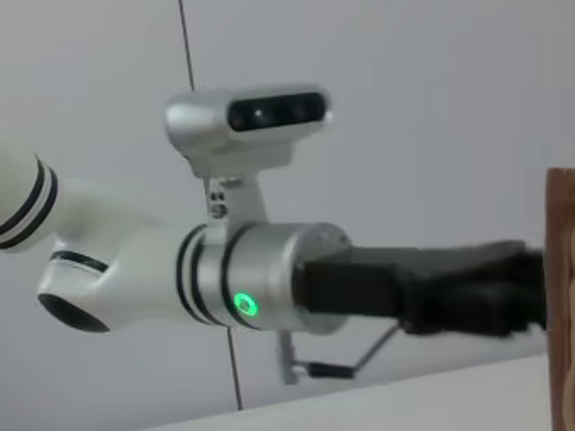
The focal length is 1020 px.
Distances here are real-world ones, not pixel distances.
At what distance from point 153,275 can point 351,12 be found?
0.422 meters

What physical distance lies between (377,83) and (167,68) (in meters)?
0.189

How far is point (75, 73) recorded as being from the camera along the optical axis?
863 millimetres

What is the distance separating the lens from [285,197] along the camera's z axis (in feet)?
2.994

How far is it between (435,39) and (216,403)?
0.379 meters

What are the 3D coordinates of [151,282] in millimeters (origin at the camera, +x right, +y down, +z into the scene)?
(-77, 38, 577)

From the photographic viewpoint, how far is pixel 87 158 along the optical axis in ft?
2.859

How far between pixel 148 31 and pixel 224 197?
353mm

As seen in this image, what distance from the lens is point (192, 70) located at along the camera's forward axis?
88.6cm

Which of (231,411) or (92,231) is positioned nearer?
(92,231)

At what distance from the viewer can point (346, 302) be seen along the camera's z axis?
507 mm

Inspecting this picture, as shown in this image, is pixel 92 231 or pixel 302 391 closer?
pixel 92 231

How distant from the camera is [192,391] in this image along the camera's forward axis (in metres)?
0.907

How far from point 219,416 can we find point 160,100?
10.90 inches

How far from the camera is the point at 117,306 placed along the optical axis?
59.5cm

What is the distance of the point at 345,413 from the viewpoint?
842 mm

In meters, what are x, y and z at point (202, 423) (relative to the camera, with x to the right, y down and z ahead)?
(-0.072, 0.176, 0.866)

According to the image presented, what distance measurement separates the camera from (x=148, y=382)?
0.897 meters

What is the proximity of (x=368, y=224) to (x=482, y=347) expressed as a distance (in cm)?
15.6

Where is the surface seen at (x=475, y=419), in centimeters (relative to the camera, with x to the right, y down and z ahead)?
(14.0, 15.3, 78.4)
